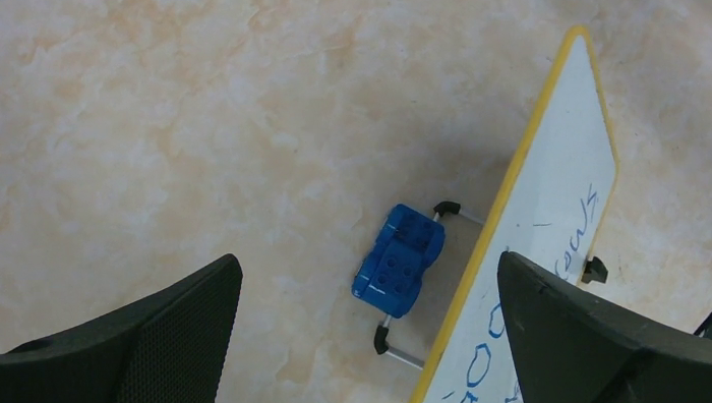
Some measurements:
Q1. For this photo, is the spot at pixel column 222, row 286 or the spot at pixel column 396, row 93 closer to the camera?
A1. the spot at pixel column 222, row 286

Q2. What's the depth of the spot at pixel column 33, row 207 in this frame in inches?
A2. 16.0 inches

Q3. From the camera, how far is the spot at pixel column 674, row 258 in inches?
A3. 17.2 inches

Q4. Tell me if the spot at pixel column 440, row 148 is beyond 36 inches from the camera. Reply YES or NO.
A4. NO

